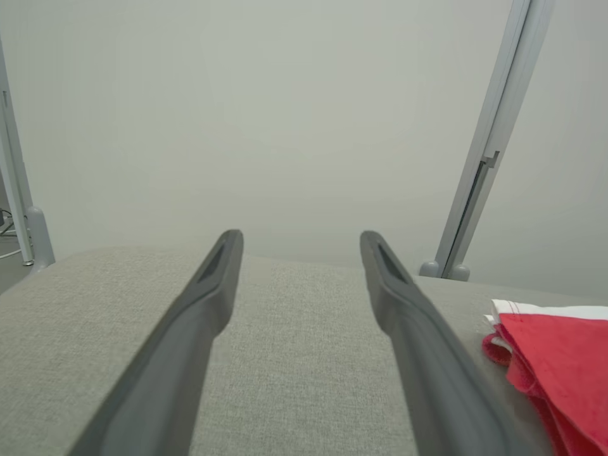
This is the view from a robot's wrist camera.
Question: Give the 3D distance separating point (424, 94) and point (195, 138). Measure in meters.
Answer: 0.477 meters.

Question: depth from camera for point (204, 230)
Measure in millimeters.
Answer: 760 millimeters.

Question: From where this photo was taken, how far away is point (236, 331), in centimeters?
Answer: 29.7 centimeters.

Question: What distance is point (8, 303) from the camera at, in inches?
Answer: 12.6 inches.

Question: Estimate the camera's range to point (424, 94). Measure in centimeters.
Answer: 58.5 centimeters.

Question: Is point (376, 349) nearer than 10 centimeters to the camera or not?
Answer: No.

